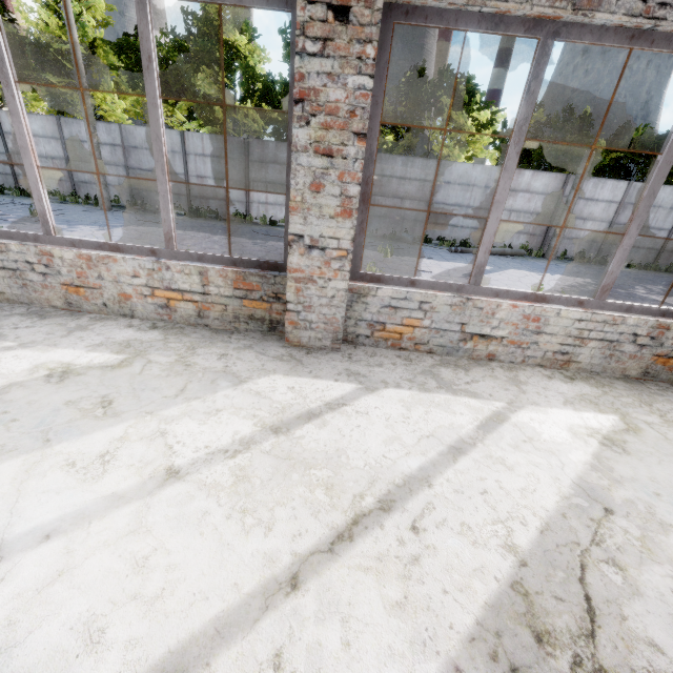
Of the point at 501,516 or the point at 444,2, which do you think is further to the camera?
the point at 444,2

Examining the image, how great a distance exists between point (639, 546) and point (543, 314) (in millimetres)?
2131

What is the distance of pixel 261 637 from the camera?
1381mm

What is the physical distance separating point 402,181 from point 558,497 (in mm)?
16523

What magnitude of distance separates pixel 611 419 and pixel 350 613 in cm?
287

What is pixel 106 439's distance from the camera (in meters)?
2.22

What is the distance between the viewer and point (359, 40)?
95.8 inches

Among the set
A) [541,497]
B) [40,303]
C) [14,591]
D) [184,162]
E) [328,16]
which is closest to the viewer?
[14,591]

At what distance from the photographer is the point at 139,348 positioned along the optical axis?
324 cm

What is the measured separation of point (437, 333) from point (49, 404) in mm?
3435

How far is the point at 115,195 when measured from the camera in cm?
1733

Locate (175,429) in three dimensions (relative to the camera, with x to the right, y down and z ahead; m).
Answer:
(-1.13, 0.65, 2.36)

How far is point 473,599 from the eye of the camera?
5.21 feet

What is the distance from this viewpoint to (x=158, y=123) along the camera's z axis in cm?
302

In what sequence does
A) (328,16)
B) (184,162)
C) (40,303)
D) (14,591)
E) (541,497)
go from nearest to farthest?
1. (14,591)
2. (541,497)
3. (328,16)
4. (40,303)
5. (184,162)

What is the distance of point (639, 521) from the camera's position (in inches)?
81.6

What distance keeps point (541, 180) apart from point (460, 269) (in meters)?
7.70

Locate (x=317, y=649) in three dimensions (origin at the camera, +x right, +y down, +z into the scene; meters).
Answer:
(-0.08, 1.27, 1.37)

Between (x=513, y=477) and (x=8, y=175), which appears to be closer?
(x=513, y=477)

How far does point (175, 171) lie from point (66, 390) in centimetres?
1747

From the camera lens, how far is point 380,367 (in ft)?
11.1

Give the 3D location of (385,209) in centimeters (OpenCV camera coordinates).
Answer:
(245, -634, 1684)

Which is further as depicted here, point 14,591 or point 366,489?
point 366,489
